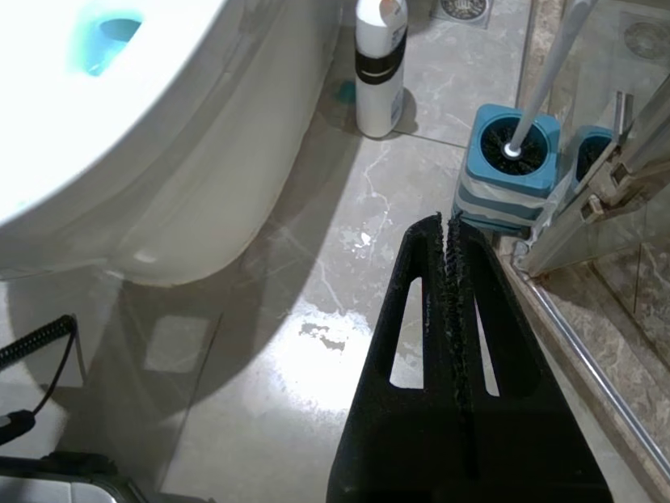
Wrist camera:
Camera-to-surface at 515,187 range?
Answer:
Looks like 55 cm.
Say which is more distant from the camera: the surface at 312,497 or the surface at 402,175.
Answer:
The surface at 402,175, it's more distant.
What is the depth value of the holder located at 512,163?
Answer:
Close to 56 cm.
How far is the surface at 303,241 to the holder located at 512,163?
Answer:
About 29 cm apart.
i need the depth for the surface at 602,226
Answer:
48 cm or so.
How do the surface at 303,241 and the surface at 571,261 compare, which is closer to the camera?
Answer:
the surface at 571,261
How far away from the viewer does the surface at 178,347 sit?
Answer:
66 cm, roughly.
